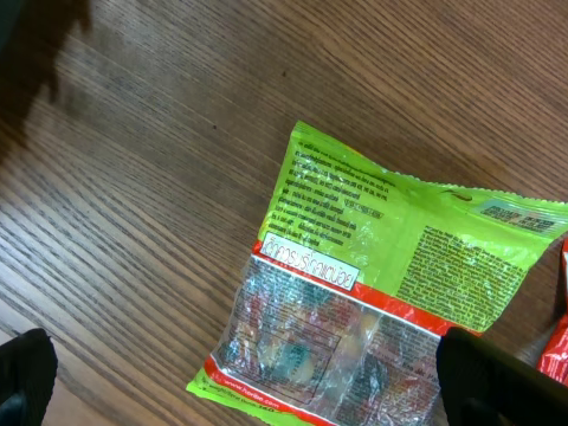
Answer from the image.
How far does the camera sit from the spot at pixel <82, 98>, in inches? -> 7.8 inches
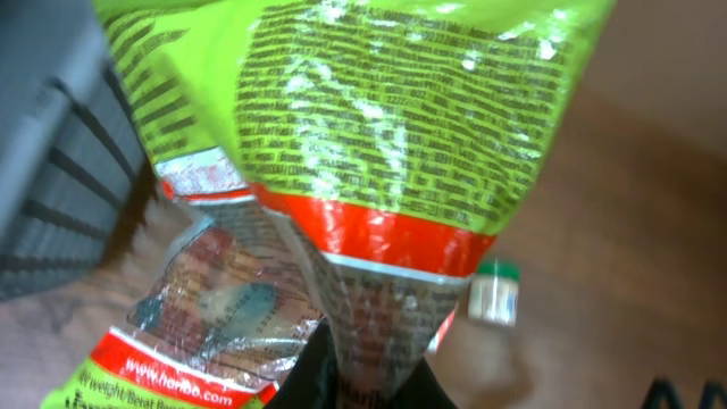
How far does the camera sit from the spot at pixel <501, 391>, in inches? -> 21.4 inches
